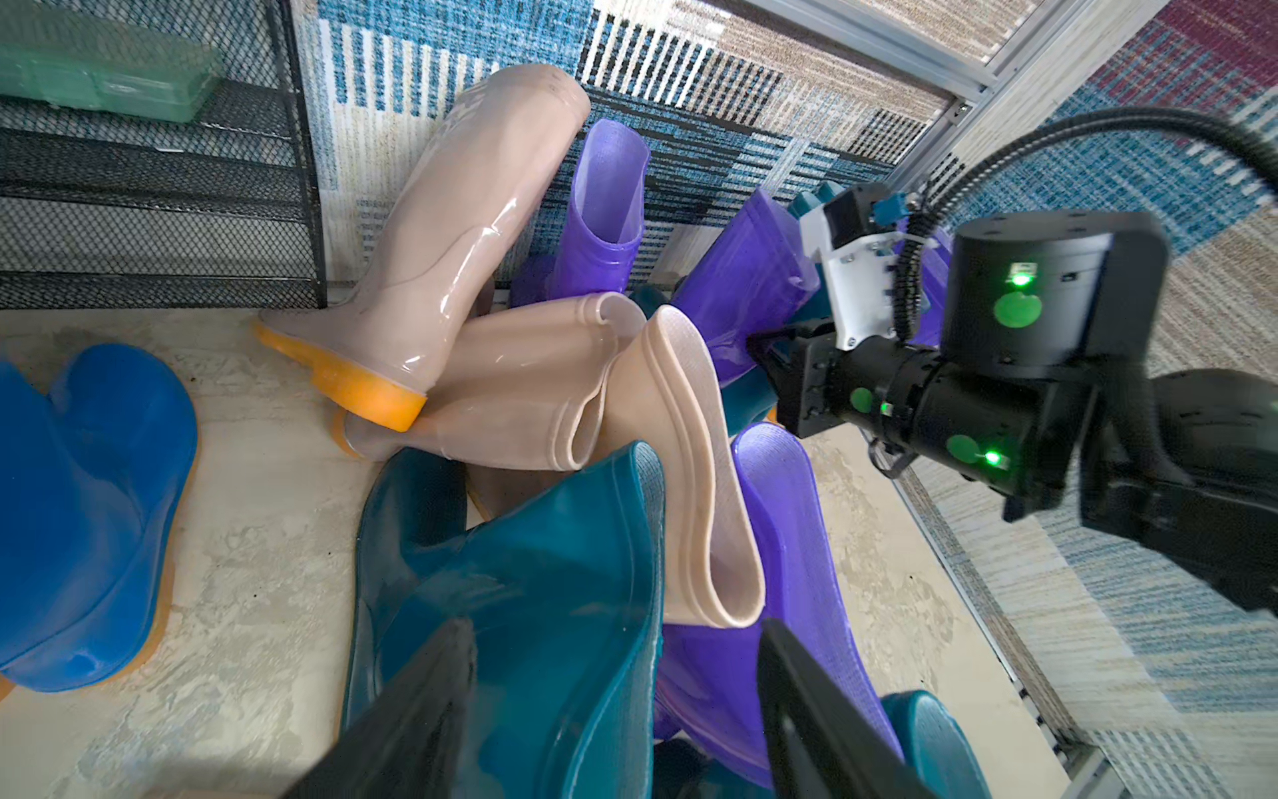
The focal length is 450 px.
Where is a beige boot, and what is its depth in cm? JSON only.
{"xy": [512, 411], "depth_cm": 29.4}
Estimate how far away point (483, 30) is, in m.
0.379
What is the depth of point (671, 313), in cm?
27.4
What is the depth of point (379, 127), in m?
0.417
